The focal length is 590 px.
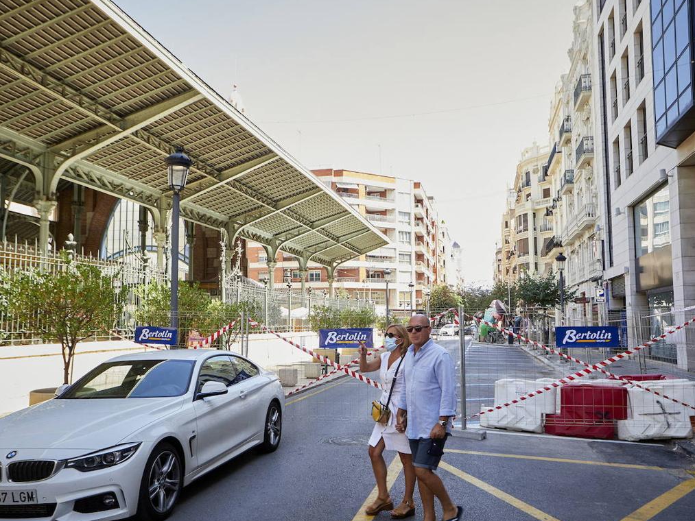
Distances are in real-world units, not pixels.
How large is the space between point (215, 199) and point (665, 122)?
1626 centimetres

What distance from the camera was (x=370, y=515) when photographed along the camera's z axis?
5.20m

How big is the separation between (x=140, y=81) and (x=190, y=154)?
502 cm

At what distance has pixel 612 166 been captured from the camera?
28.3m

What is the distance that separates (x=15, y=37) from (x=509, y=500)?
12419 millimetres

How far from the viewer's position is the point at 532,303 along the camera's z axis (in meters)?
39.5

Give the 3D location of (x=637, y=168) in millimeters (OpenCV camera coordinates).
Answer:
(11531, -3672, 23989)

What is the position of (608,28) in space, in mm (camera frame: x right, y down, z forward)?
(12576, -11207, 29138)

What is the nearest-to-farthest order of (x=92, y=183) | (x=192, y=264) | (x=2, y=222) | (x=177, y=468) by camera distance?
1. (x=177, y=468)
2. (x=92, y=183)
3. (x=2, y=222)
4. (x=192, y=264)

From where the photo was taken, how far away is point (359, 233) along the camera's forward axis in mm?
35839

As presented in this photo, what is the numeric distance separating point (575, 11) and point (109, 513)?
49.3 meters

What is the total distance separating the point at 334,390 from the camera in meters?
14.7

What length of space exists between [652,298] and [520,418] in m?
17.0

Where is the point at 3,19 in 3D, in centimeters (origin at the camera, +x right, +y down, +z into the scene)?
(-665, -466, 1140)

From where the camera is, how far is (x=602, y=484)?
20.9ft

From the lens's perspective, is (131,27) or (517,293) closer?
(131,27)

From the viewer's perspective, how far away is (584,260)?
1581 inches

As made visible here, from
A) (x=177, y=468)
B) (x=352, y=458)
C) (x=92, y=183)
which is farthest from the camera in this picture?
(x=92, y=183)

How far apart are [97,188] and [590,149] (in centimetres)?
2877

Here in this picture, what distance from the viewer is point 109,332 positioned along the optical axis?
12.2 m

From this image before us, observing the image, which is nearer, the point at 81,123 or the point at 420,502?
the point at 420,502

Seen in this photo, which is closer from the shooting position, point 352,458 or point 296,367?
point 352,458

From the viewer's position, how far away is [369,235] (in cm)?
3751
